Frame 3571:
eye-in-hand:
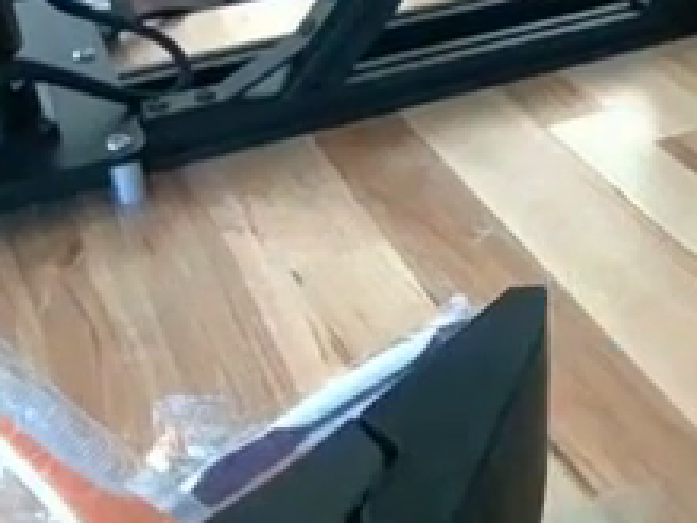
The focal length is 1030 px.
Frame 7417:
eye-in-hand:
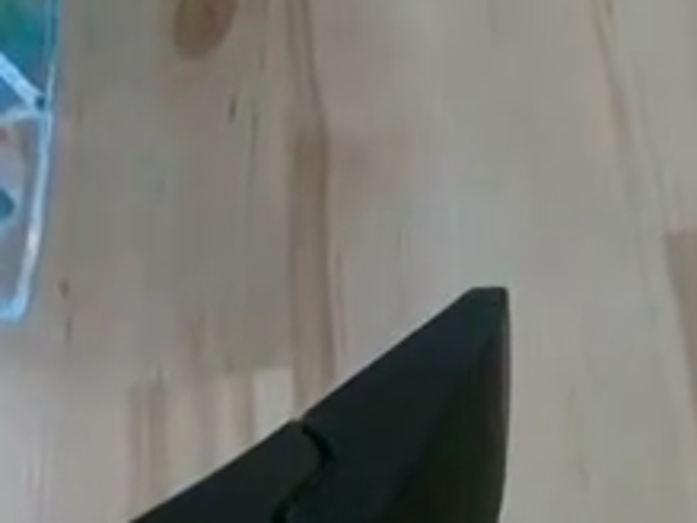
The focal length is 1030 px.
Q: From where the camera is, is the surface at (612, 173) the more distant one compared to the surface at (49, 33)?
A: nope
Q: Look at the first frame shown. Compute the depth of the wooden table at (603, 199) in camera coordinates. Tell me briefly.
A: Around 412 mm.
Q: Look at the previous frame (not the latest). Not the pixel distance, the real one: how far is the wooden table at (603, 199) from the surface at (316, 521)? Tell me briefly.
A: Straight line: 365 mm.
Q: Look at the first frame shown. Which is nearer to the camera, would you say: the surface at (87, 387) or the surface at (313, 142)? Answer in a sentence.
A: The surface at (87, 387) is closest.
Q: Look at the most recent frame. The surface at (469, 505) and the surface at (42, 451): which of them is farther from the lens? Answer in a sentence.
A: The surface at (42, 451) is further away.
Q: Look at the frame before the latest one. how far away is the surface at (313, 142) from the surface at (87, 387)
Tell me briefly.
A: Just about 165 mm.
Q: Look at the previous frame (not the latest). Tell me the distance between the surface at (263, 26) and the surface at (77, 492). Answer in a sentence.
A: My estimate is 458 mm.
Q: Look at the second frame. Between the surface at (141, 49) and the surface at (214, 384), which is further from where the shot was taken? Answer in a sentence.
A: The surface at (141, 49) is more distant.
